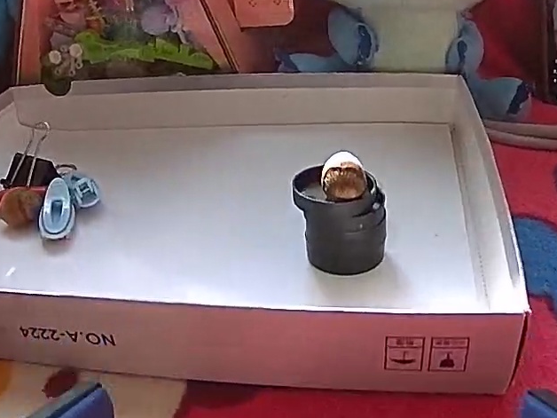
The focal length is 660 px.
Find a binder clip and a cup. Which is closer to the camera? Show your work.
Binder clip: pixel (28, 172), depth ≈ 33.0 cm
Cup: pixel (343, 234), depth ≈ 25.8 cm
Depths: 25.8 < 33.0
Answer: cup
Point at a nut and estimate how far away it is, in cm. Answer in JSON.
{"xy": [343, 179], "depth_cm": 25.0}
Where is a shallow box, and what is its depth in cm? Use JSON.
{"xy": [188, 350], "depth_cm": 21.0}
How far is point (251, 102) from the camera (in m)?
0.397
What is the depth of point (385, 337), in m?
0.200
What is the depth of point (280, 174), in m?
0.345
